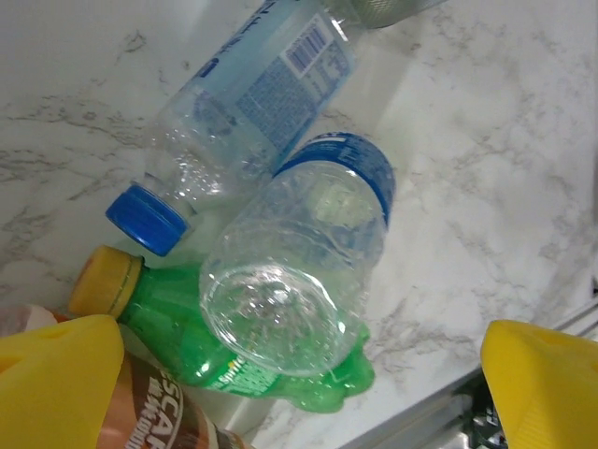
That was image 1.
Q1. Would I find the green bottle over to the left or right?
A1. Left.

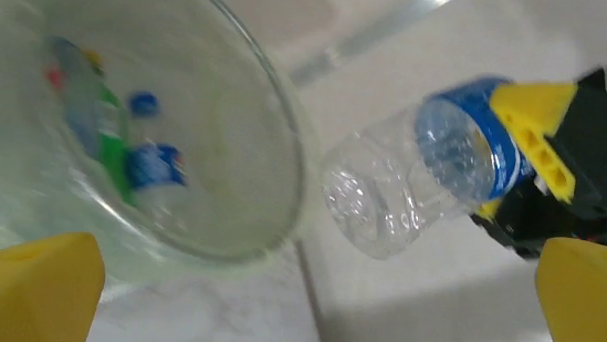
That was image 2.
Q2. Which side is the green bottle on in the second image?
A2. Left.

